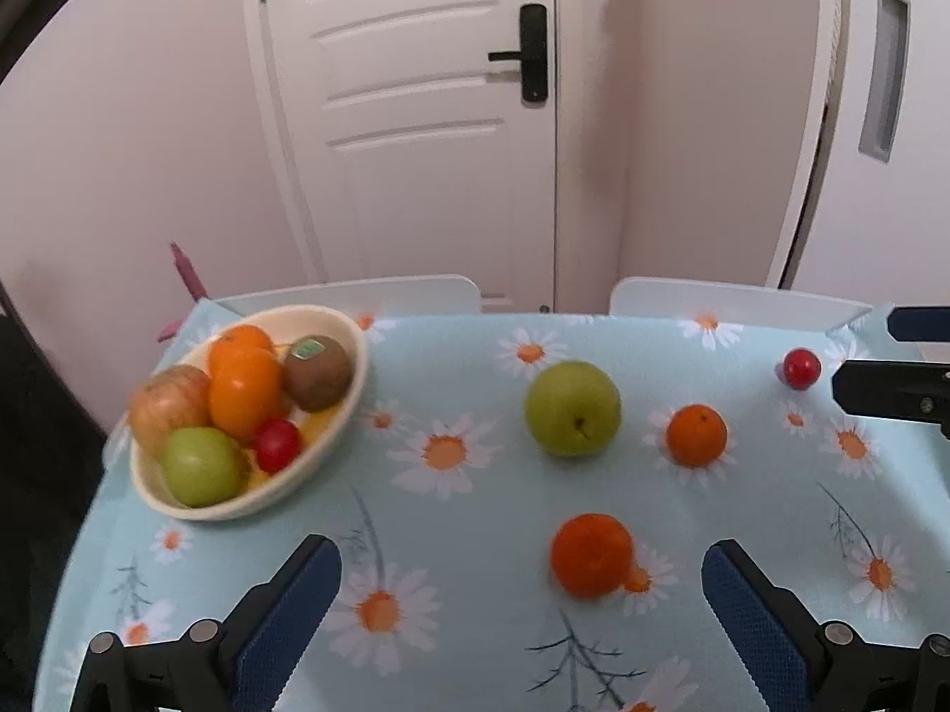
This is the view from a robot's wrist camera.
- I need the width of the green apple located at (571,408). Reply in plain English.
- The green apple located at (571,408) has a width of 5.1 cm.
- how far between the small red fruit located at (276,439) and the bowl located at (288,322)
Reply in plain English.
- The distance from the small red fruit located at (276,439) to the bowl located at (288,322) is 13.5 cm.
- Camera-to-small red fruit located at (276,439) range? Reply in plain English.
- The small red fruit located at (276,439) sits 22.5 cm from the camera.
